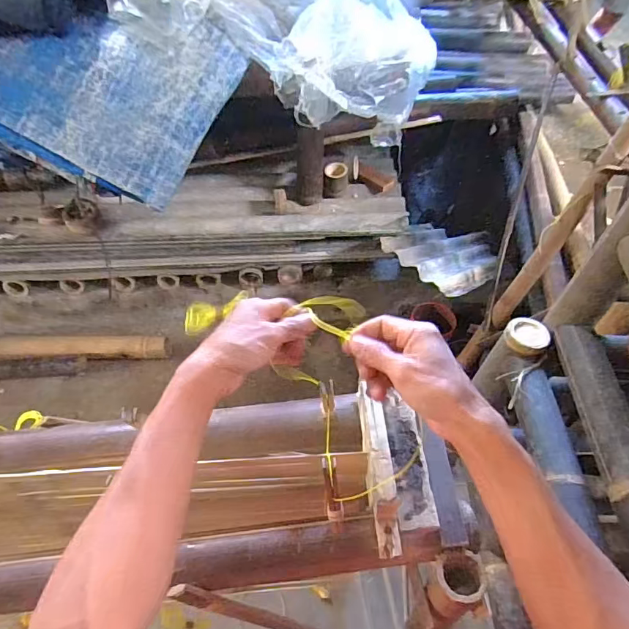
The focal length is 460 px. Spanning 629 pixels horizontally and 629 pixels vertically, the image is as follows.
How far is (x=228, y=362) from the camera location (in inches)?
13.94

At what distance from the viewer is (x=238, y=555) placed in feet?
1.278

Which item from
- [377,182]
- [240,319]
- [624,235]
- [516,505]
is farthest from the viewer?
[377,182]

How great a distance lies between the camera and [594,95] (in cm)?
112.5

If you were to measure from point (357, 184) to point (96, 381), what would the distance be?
105.6 cm

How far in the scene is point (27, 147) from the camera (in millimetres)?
1038

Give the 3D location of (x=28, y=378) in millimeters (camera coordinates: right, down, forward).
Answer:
(-905, 207, 1439)

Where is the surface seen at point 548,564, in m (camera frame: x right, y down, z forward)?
(0.154, 0.165, 0.286)

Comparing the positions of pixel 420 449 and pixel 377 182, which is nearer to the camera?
pixel 420 449

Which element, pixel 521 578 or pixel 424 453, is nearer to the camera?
pixel 521 578

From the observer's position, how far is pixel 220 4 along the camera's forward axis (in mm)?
1073

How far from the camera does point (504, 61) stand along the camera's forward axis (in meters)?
1.761

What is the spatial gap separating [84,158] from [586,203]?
1097mm

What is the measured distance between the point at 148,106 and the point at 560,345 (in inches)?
38.11

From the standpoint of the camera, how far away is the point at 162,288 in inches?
58.06

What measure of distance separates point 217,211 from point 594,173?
928 mm

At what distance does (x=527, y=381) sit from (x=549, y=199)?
3.032ft

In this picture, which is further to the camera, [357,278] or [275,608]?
[357,278]

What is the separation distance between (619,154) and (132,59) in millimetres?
1029

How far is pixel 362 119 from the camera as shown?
1161mm

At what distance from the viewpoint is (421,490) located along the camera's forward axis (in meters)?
0.415

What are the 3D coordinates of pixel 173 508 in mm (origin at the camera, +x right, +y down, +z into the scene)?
(-99, 137, 309)

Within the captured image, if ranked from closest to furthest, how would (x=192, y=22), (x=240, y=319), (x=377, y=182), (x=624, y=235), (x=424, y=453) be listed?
(x=240, y=319), (x=424, y=453), (x=624, y=235), (x=192, y=22), (x=377, y=182)
